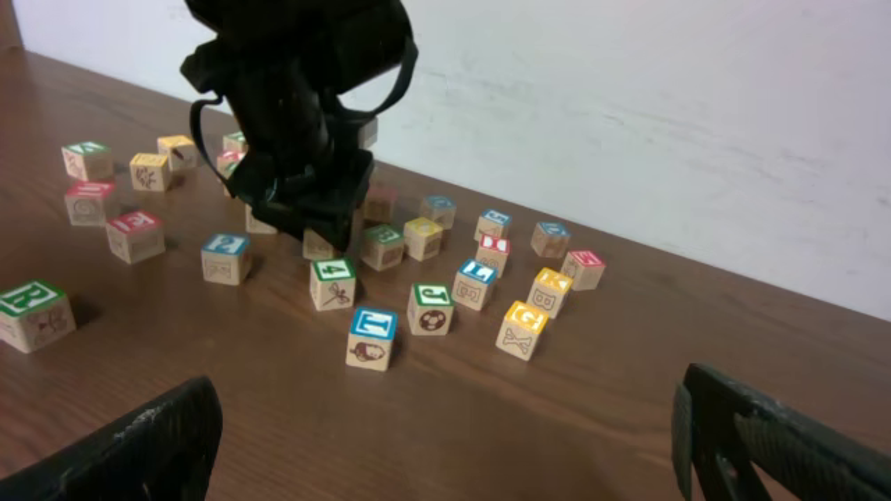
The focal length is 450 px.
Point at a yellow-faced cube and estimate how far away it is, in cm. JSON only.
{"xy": [524, 322], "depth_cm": 35.7}
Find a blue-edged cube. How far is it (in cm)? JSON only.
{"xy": [372, 329], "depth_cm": 31.5}
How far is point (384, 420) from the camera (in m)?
0.291
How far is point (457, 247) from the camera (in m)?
0.503
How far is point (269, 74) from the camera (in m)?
0.262
